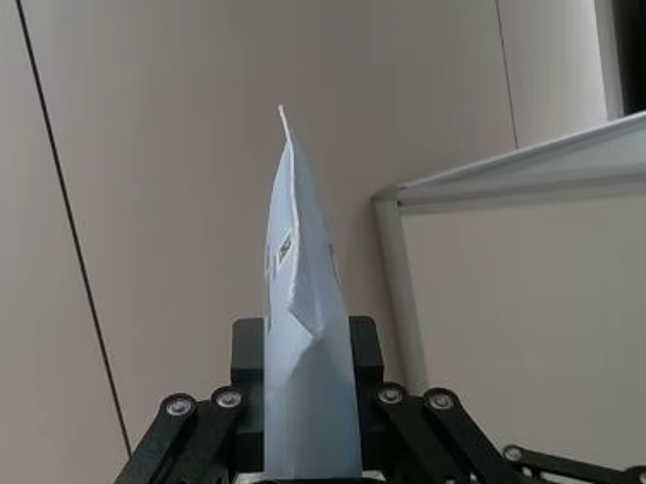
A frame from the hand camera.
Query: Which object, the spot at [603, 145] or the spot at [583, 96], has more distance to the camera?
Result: It's the spot at [583, 96].
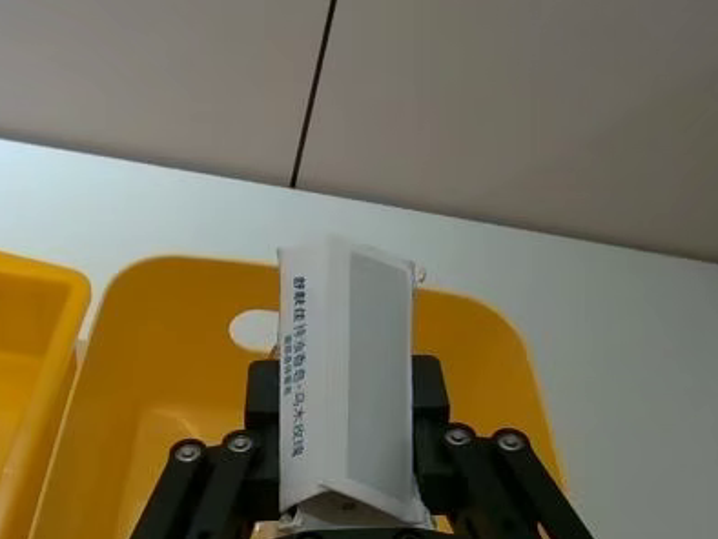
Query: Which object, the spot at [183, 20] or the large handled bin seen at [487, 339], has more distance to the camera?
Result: It's the spot at [183, 20].
